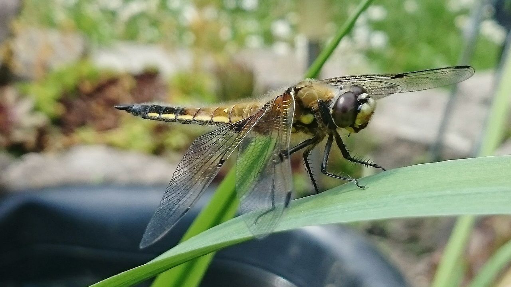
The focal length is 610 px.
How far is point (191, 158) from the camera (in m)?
0.106
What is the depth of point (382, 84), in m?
0.111
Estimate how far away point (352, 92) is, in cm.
10.2
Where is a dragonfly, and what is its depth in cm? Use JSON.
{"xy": [273, 140], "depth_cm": 10.0}
